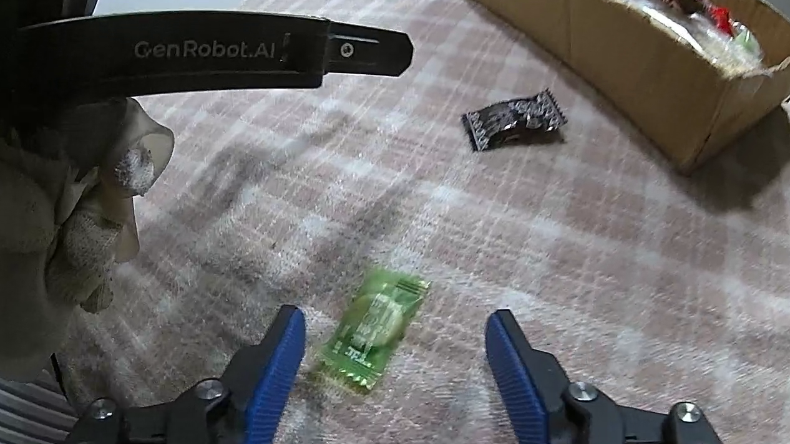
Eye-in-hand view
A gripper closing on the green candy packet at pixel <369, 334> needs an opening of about 0.024 m.
